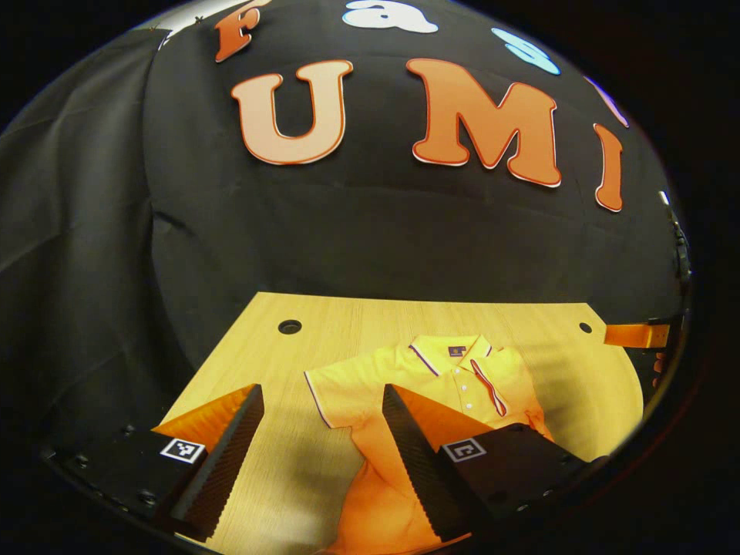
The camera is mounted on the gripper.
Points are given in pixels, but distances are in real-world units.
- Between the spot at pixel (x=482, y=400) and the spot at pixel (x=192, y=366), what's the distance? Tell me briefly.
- Close to 87.3 centimetres.
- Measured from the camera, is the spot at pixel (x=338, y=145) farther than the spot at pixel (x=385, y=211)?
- no
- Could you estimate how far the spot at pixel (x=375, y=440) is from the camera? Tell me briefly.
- About 27.0 centimetres from the camera.
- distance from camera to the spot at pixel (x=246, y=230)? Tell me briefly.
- Close to 56.0 centimetres.
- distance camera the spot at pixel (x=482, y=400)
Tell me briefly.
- Somewhere near 33.2 centimetres.
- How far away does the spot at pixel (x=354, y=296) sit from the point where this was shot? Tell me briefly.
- 65.8 centimetres from the camera.
